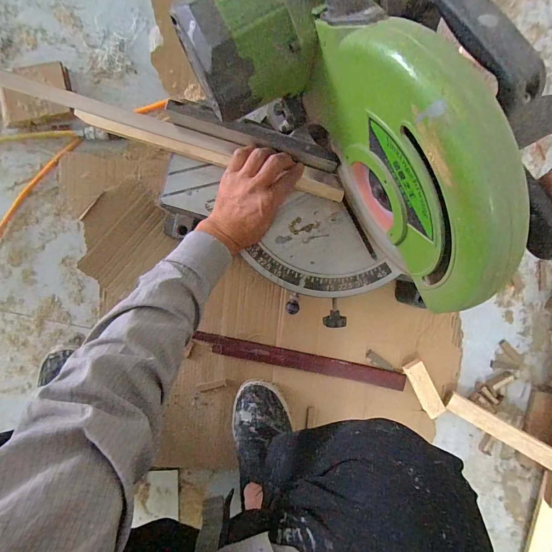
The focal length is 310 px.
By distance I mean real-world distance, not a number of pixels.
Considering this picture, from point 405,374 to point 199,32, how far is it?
0.580m

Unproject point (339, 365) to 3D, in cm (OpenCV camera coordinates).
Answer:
(11.6, 16.3, 56.9)

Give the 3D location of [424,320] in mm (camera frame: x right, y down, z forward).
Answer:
(275, 83, 575)

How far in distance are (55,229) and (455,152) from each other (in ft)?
1.896

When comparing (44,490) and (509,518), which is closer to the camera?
(44,490)

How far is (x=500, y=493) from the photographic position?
60.6 cm

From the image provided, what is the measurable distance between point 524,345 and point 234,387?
55.4cm

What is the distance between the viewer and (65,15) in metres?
0.469

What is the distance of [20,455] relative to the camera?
0.669 ft

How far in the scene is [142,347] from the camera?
0.933ft

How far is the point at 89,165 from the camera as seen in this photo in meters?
0.503

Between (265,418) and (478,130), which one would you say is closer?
(478,130)

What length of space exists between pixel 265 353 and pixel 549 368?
542 millimetres

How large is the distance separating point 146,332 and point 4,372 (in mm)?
422

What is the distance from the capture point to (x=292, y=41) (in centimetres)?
26.6

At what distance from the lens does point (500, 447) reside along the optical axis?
23.63 inches

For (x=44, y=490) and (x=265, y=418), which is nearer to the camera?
(x=44, y=490)

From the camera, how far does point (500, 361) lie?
23.15 inches

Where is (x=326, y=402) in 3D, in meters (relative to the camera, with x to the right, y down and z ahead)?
(0.092, 0.232, 0.569)

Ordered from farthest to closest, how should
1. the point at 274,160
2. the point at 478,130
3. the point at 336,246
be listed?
the point at 336,246, the point at 274,160, the point at 478,130

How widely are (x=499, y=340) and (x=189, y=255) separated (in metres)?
0.587

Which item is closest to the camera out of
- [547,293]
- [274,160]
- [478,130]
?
[478,130]

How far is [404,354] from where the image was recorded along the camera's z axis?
1.891ft
